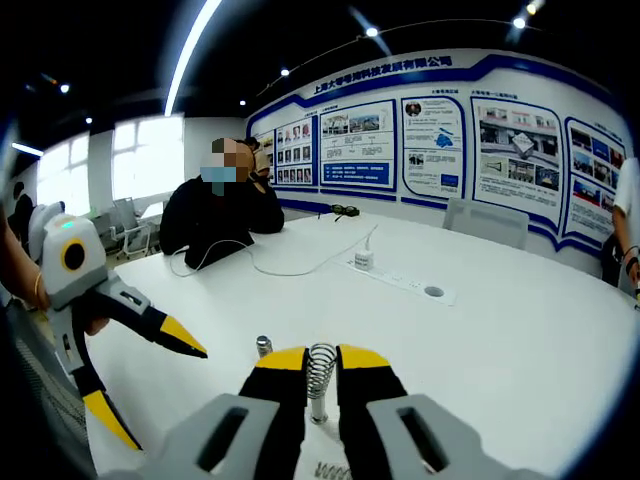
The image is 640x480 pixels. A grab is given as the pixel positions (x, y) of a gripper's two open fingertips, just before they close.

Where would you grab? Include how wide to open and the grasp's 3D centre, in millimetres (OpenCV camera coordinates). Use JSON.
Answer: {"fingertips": [[295, 424], [339, 396]], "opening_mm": 48, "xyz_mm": [-4, 136, 137]}

